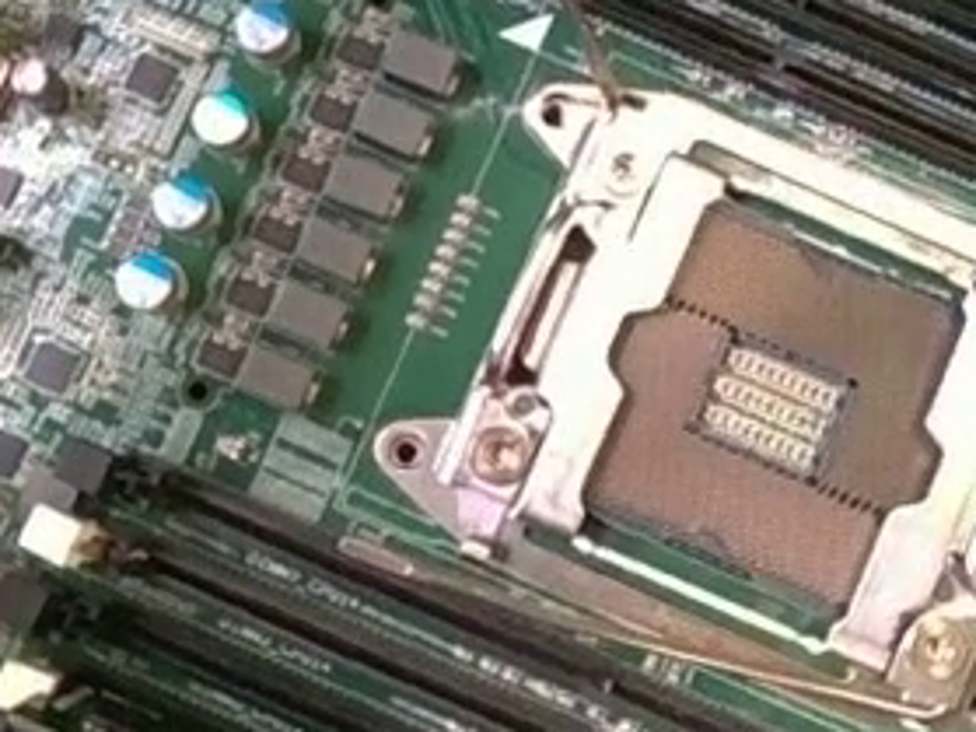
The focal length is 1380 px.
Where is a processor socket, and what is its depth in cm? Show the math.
Position in the image: (771, 401)
Edges: (667, 651), (860, 170)
Size in the image = √((860 - 667)² + (651 - 170)²) = 518 px
Actual size ≈ 7.8 cm
Depth = focal length × actual size / size in the image = 1380 × 7.8 / 518 = 20.8 cm
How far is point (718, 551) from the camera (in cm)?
20.3
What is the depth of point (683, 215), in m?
0.204
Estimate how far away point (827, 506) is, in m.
0.204
